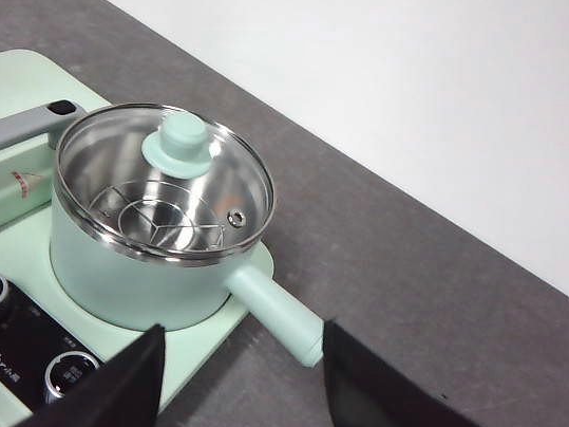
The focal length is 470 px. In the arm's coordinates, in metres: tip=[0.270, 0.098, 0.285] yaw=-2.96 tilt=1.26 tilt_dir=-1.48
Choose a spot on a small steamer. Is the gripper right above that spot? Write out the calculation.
Small steamer: pixel (135, 263)
Spot straight below the gripper: below the image
Error right in the image ≈ -0.035 m
Error up in the image ≈ 0.136 m
Image right, in the arm's axes = (cos(yaw), sin(yaw)) = (cos(-2.96), sin(-2.96)) = (-0.984, -0.181)
Image up, in the arm's axes = (-sin(yaw), cos(yaw)) = (0.181, -0.984)
Move = error right × image right + error up × image up = -0.035 × (-0.984, -0.181) + 0.136 × (0.181, -0.984) = (0.059, -0.127) m
Goal = tip + move = (0.270, 0.098) + (0.059, -0.127) = (0.329, -0.029) m
Length of the move = √(0.059² + (-0.127)²) = 0.140 m
Lined up (within 0.02 m)? 0.140 ≥ 0.02, so no
